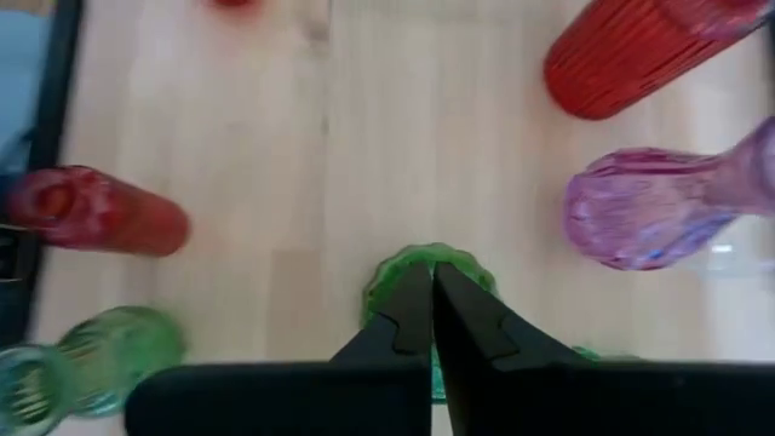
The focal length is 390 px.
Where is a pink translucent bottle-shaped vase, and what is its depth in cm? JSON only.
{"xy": [652, 199], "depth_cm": 16.9}
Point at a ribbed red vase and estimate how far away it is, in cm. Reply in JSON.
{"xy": [633, 42], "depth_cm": 17.9}
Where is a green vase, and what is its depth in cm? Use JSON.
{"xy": [74, 377], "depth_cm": 21.1}
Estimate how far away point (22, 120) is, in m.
0.341
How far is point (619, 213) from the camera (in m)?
0.182
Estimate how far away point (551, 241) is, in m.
0.225
